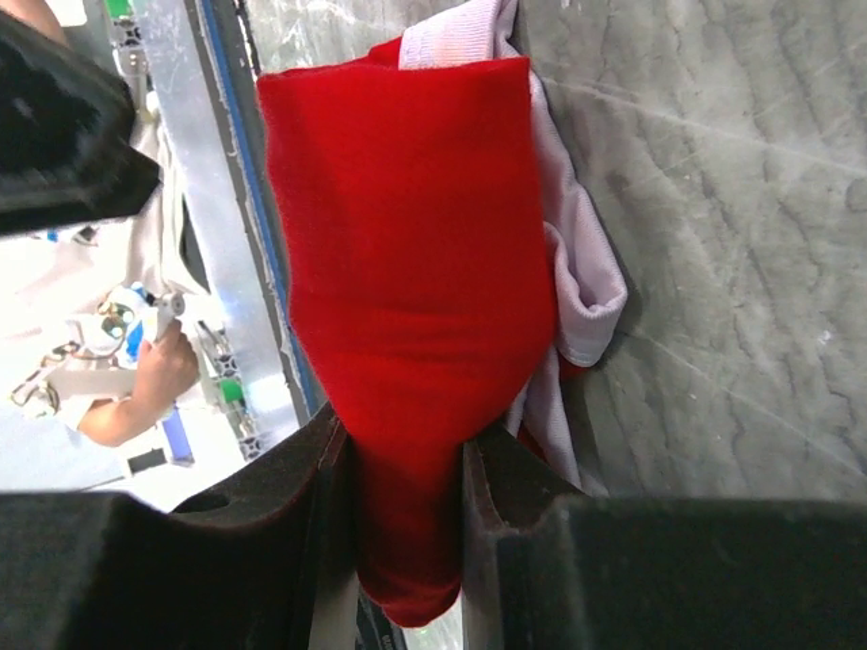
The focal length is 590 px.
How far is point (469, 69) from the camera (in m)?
0.081
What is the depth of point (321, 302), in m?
0.098
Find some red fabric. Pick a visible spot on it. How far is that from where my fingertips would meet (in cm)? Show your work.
Where the fingertips would meet: at (414, 396), depth ~ 14.9 cm
Red fabric: at (400, 148), depth ~ 8.5 cm
Forward = object depth - fingertip depth = 8.5 - 14.9 = -6.4 cm
Right of the fingertips ~ 0.0 cm
Down from the fingertips ~ -4.4 cm
Total distance = sqrt(forward**2 + right**2 + down**2) = sqrt((-6.4)**2 + 0.0**2 + (-4.4)**2) = 7.8 cm
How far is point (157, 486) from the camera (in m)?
2.392
